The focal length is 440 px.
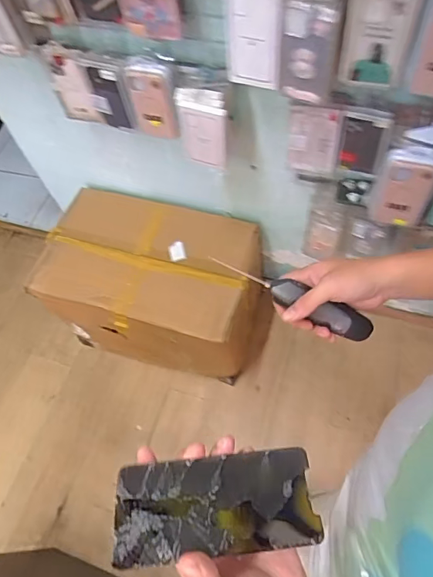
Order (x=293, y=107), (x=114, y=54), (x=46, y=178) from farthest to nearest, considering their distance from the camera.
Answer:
1. (x=46, y=178)
2. (x=114, y=54)
3. (x=293, y=107)

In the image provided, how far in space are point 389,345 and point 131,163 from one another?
1086 mm

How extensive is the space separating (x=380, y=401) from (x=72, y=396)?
1076 millimetres

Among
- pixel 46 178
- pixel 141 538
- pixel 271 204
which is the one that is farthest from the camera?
pixel 46 178

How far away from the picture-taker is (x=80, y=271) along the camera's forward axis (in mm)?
1328

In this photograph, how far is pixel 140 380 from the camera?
5.225 feet

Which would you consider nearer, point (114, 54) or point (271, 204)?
point (114, 54)

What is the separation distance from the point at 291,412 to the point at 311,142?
38.02 inches

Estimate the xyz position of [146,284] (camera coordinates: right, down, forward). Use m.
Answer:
(-0.201, -0.013, 1.297)

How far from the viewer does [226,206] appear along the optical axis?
1.314m

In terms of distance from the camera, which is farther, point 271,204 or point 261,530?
point 271,204

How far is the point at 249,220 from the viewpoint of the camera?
1.351m

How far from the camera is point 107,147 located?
1290mm

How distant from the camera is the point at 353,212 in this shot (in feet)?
3.289

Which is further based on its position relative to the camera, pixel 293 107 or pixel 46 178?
pixel 46 178

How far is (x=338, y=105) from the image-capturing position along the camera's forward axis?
2.699ft

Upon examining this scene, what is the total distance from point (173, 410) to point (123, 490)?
123.6 centimetres

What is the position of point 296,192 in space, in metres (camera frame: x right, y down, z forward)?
(0.225, -0.274, 1.214)

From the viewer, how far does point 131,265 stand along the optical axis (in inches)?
52.34

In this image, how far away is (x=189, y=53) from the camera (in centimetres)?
88.8

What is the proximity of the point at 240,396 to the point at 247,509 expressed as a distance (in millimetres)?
1246

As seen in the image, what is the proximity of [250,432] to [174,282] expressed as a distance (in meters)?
0.592

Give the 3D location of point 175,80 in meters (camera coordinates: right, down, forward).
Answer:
(-0.085, -0.434, 0.896)
